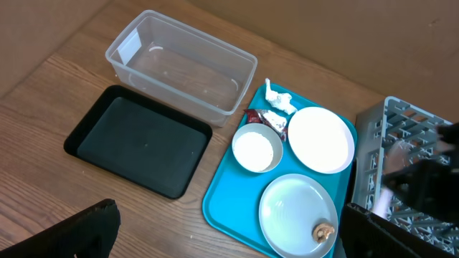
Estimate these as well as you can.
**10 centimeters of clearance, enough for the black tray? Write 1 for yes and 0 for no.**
0

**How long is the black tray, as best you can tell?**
27.5 centimeters

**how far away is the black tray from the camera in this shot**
53.9 centimeters

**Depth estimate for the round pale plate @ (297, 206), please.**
53.5 centimeters

